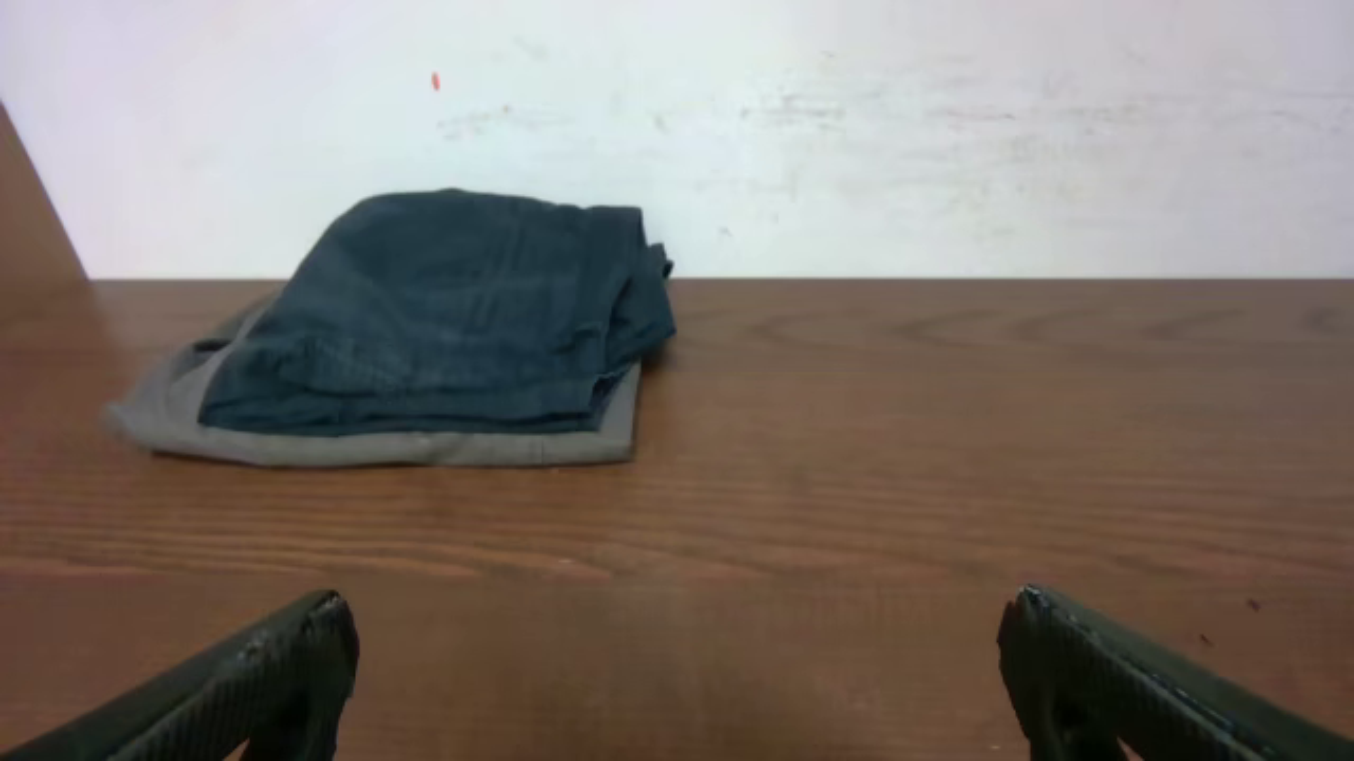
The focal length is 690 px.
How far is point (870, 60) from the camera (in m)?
0.520
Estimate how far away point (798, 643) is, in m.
0.288
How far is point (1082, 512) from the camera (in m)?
0.356
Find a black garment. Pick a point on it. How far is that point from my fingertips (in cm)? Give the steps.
Where the fingertips would meet: at (674, 624), depth ≈ 9.5 cm
Black garment: at (468, 313), depth ≈ 45.1 cm
Ahead = object depth − fingertip depth = 45.1 − 9.5 = 35.6 cm
Right of the fingertips ≈ -13.9 cm
Down from the fingertips ≈ -7.8 cm
Total distance = √(ahead² + right² + down²) = √(35.6² + (-13.9)² + (-7.8)²) = 39.0 cm
